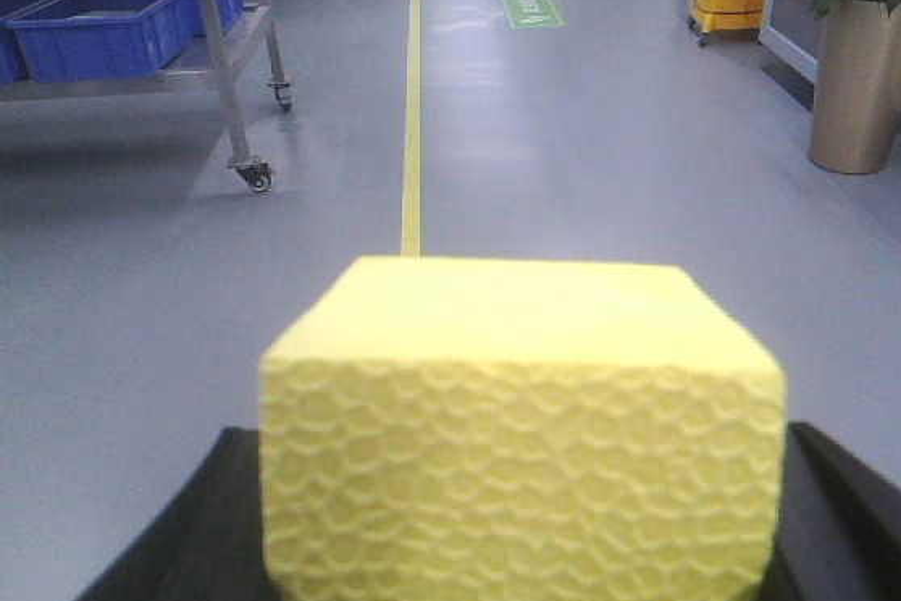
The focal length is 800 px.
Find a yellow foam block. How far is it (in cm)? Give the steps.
Location: (517, 453)
Opposite edges: (260, 466), (782, 466)
Size in the image = 782 - 260 = 522 px
True size ≈ 5.5 cm
Distance from the camera = focal length · true size / size in the image = 800 · 5.5 / 522 = 8.4 cm
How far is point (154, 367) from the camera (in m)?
1.752
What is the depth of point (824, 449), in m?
0.105
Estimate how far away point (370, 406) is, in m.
0.082
